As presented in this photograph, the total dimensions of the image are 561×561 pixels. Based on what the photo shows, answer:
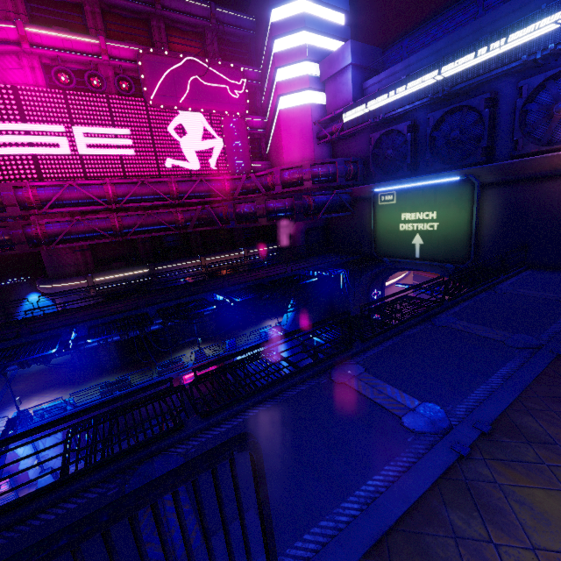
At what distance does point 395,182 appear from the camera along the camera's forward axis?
21172mm

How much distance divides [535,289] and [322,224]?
60.9 feet

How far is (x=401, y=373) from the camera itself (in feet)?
24.7

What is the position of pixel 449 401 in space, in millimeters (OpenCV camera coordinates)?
(3807, 2739, 6328)

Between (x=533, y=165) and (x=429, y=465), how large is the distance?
55.8ft

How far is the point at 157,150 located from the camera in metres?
25.2

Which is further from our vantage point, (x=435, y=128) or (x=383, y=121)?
(x=383, y=121)

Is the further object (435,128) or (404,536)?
(435,128)

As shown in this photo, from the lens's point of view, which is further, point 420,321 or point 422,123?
point 422,123

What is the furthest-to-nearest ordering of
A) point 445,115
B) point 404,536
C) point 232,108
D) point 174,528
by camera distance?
point 232,108 > point 445,115 > point 174,528 > point 404,536

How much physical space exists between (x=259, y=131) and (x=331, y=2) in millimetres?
13559

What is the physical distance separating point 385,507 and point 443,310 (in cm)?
888

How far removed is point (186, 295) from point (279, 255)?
1891 centimetres

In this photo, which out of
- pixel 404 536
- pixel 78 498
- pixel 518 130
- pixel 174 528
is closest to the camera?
pixel 404 536

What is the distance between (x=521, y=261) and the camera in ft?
50.6

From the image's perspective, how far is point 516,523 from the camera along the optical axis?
382cm

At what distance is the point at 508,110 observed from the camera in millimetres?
17422

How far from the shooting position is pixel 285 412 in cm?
655

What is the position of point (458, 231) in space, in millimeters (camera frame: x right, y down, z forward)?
(11407, -3111, 17938)

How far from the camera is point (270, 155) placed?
3203 centimetres

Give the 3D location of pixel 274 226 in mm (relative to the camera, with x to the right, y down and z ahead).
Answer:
(-701, -6636, 34531)

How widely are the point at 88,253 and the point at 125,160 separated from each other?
8.81m

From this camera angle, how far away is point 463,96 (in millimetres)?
19266
